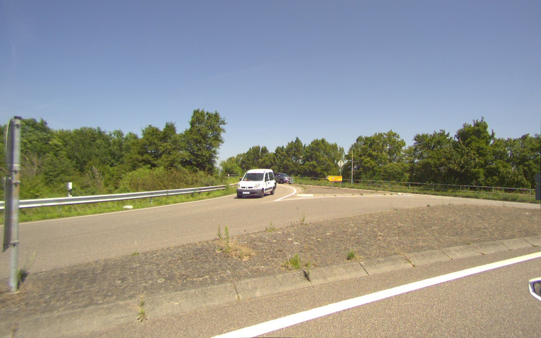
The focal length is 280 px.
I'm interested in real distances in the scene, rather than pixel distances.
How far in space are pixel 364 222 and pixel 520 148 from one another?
34565mm

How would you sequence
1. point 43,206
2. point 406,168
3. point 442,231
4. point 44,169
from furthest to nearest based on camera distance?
1. point 406,168
2. point 44,169
3. point 43,206
4. point 442,231

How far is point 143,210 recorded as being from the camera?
441 inches

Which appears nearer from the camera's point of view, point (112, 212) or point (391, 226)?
point (391, 226)

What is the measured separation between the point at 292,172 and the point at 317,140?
9.49 meters

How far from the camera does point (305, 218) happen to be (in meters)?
8.53

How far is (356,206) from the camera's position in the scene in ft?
38.7

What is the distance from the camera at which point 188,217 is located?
907cm

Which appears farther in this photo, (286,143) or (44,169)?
(286,143)

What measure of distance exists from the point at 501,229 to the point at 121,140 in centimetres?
7173

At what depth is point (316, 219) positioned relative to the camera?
7297 millimetres

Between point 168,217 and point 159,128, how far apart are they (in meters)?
30.0

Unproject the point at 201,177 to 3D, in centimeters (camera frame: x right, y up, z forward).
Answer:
(-593, -50, 2301)

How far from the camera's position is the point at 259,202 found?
13055mm

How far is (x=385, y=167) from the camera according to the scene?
41421 millimetres

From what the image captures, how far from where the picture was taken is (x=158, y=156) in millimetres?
35089

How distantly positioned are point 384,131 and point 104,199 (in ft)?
139

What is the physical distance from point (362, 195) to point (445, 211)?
801 centimetres

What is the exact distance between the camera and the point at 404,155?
40.9 m

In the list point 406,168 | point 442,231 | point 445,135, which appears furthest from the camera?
point 406,168

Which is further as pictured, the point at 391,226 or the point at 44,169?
the point at 44,169

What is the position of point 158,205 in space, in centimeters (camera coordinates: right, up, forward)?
(-545, -157, 1326)

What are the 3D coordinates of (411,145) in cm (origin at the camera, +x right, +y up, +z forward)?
(2053, 359, 4093)
